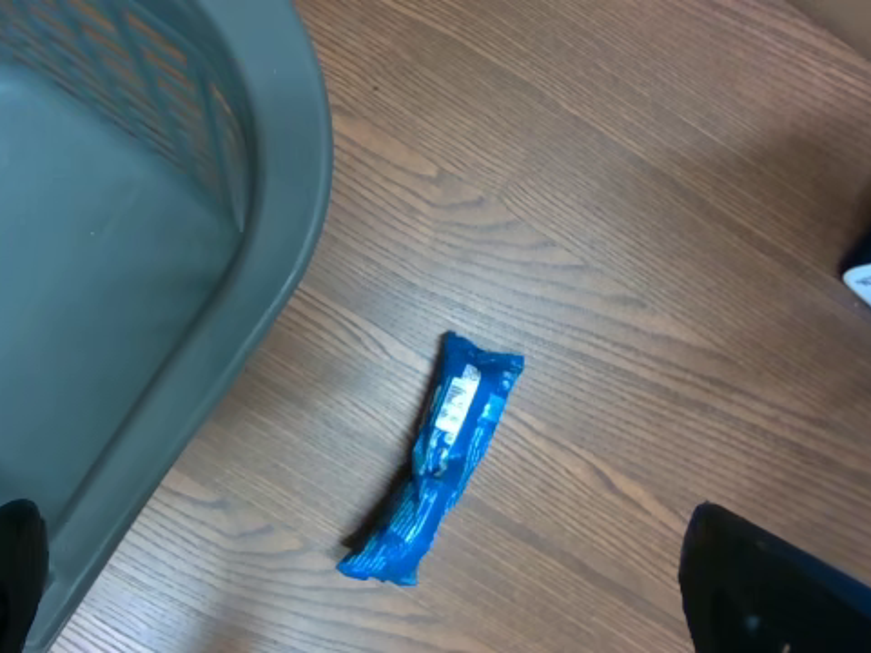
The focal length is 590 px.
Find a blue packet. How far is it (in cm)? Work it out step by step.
Position in the image: (479, 372)
Edge pixels: (378, 580), (484, 353)
Apparent size = √((484 - 378)² + (580 - 353)²) = 251 px
Real size ≈ 18.0 cm
Depth = focal length · real size / apparent size = 590 · 18.0 / 251 = 42.3 cm
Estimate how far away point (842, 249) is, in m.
0.457
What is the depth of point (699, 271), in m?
0.448
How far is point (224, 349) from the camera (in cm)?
14.8
